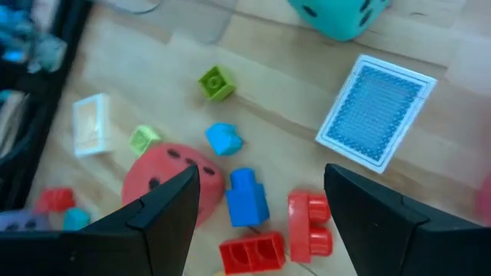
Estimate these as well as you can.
To line up on the blue block near (246, 195), the camera view shows the gripper should go down.
The separation between the fingertips and the red block near (253, 254) measures 168 mm.
From the hand's current position, the green block near (217, 84) is to the left.
Counting only the direction the gripper points, the blue block near (246, 195) is ahead of the jaw tips by 124 mm.
